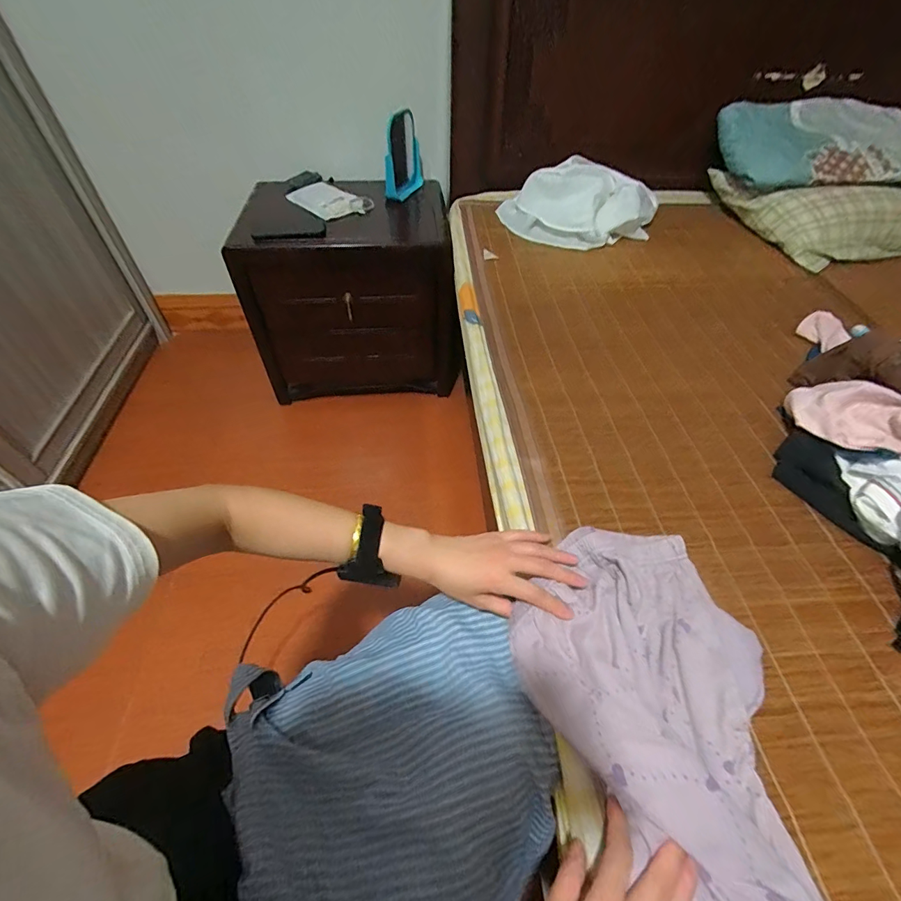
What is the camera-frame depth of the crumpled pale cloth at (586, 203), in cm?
101.3
